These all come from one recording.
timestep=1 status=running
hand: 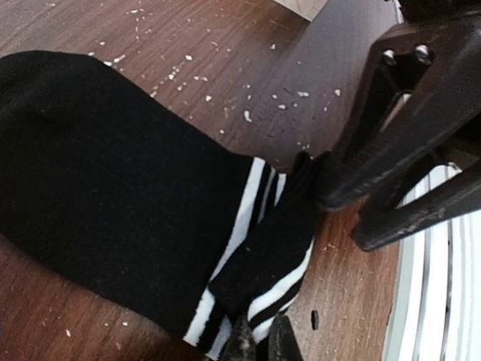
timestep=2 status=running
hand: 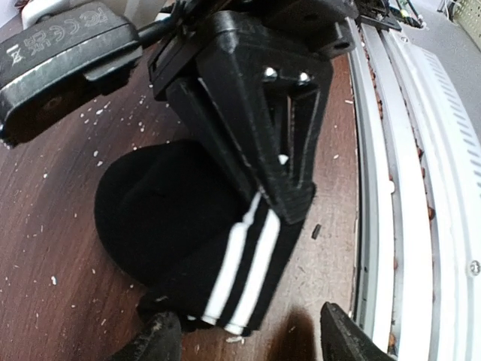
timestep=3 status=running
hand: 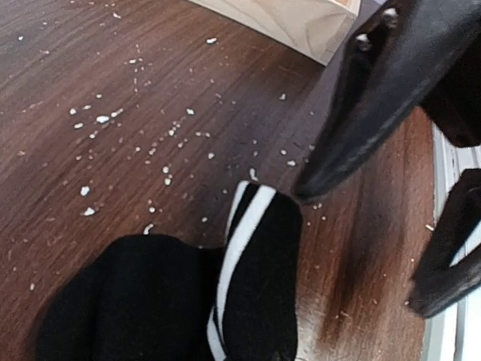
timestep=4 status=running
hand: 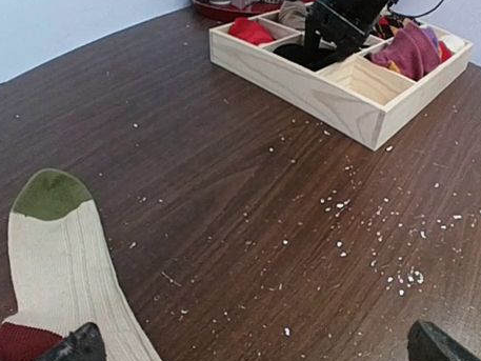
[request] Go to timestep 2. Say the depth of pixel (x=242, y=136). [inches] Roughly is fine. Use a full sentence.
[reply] Seen from the camera, pixel (x=242, y=136) lies at a depth of 4in.
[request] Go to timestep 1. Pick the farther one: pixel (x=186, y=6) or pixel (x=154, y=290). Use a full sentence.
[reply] Of pixel (x=186, y=6) and pixel (x=154, y=290), the one with the larger depth is pixel (x=186, y=6).
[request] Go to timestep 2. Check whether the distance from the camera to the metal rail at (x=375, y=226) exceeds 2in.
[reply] yep
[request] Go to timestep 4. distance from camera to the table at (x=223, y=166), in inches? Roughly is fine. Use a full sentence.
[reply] The distance between the camera and the table at (x=223, y=166) comes out to 13in.
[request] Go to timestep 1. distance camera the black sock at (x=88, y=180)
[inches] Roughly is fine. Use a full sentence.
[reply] The distance between the lens and the black sock at (x=88, y=180) is 4in.
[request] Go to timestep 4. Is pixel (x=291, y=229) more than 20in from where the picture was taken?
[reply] nope
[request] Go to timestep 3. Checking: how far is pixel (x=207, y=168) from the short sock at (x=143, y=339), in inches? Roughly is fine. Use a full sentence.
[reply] A string stretched from pixel (x=207, y=168) to the short sock at (x=143, y=339) would measure 3in.
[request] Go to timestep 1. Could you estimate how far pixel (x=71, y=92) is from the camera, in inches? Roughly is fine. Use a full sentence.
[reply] Relative to the camera, pixel (x=71, y=92) sits at a depth of 4in.
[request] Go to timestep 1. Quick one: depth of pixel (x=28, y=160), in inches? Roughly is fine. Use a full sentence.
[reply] From where the picture was taken, pixel (x=28, y=160) is about 3in away.
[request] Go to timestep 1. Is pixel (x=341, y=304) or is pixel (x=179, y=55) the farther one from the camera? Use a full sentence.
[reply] Seen from the camera, of pixel (x=341, y=304) and pixel (x=179, y=55) the further one is pixel (x=179, y=55).
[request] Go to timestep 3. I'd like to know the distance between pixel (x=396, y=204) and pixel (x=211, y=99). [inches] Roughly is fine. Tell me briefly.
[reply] Straight-line distance, pixel (x=396, y=204) to pixel (x=211, y=99): 5in.
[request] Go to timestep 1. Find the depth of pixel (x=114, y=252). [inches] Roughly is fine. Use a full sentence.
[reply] Measured from the camera, pixel (x=114, y=252) is 4in away.
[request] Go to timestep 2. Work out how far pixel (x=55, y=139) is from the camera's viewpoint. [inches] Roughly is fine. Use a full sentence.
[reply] The image puts pixel (x=55, y=139) at a depth of 6in.
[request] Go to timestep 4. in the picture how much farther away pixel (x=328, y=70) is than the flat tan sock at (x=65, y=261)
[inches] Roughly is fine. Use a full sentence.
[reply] Along the depth axis, pixel (x=328, y=70) lies beyond the flat tan sock at (x=65, y=261) by 5in.
